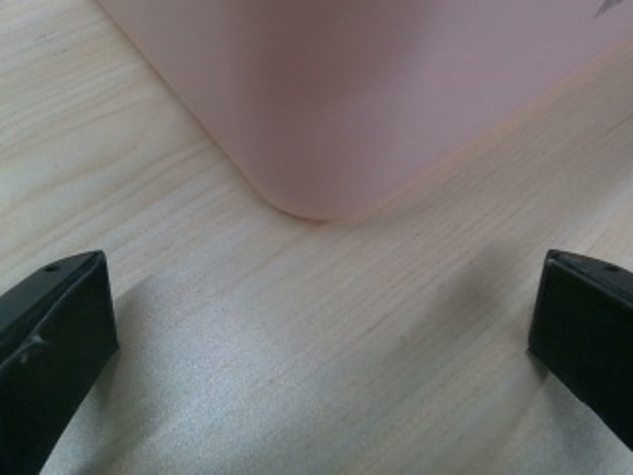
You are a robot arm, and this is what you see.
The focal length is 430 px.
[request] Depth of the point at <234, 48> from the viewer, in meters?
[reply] 0.068 meters
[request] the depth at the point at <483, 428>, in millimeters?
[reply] 92 millimeters
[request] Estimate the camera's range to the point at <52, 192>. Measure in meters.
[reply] 0.108 meters
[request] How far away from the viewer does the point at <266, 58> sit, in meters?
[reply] 0.065 meters
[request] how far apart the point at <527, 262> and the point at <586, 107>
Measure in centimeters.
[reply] 5.9 centimeters
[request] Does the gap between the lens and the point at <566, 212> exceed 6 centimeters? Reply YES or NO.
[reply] YES
